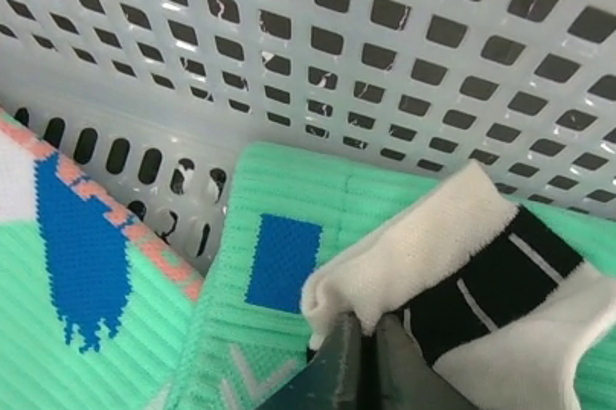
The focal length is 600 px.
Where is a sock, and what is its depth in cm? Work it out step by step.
Position in the image: (502, 305)
Edge pixels: (360, 242), (602, 335)
Apparent size = √((602 − 360)² + (335 − 242)²) = 259 px
Actual size ≈ 6.0 cm
Distance from the camera = focal length × actual size / apparent size = 600 × 6.0 / 259 = 13.9 cm
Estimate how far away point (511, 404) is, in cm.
14.3
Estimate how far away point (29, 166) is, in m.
0.157
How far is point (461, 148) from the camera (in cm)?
14.5
